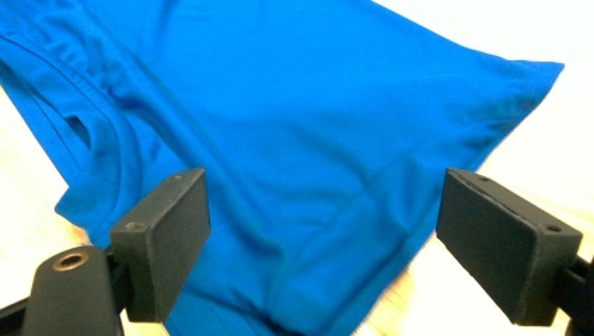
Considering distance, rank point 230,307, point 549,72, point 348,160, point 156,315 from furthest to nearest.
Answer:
point 549,72, point 348,160, point 230,307, point 156,315

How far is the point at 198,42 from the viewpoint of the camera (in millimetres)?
189

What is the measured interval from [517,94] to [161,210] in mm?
178

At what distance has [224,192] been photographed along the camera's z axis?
0.13 metres

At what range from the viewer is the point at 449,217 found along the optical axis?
0.291 ft

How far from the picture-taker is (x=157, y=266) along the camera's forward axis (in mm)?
65

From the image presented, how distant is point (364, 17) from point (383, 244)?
16.0 cm

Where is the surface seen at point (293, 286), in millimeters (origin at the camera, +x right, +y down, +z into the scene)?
(-1, 36, 92)

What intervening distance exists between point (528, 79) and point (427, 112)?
6.5cm

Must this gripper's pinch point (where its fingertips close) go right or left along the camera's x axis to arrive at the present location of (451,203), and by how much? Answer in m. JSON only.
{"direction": "right", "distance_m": 0.036}

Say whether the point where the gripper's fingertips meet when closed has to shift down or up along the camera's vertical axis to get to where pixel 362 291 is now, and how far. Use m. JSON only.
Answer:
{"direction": "down", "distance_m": 0.039}

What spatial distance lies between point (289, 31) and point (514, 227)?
17.5 centimetres

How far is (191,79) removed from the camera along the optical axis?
0.565ft

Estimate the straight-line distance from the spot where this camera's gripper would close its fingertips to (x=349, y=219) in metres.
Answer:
0.02

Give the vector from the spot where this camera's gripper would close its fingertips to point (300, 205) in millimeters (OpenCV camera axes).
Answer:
(-7, 10, 20)

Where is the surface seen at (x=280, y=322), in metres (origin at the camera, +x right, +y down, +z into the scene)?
(-0.005, 0.052, 0.102)

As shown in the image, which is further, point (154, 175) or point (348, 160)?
point (348, 160)

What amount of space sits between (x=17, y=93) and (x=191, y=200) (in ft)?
0.46

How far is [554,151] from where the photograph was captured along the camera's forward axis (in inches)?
6.01

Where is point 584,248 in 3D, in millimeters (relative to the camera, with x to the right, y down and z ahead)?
(119, 34, 125)

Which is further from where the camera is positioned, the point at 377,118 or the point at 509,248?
the point at 377,118

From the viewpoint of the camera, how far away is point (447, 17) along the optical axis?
0.707 feet

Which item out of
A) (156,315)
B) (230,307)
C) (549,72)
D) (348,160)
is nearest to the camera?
(156,315)

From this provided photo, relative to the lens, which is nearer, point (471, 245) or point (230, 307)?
point (471, 245)

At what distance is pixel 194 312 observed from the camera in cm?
10.2

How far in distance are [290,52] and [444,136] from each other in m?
0.10

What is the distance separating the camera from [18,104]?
15.1cm
